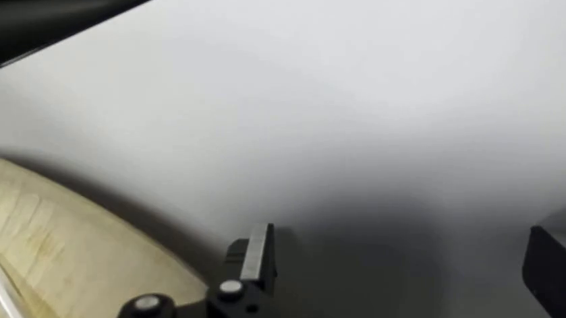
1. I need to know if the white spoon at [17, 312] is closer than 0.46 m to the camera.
Yes.
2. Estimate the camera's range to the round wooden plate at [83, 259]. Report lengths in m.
Close to 0.183 m.
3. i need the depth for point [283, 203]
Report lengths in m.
Roughly 0.170 m.
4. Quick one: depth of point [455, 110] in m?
Looks like 0.147 m.
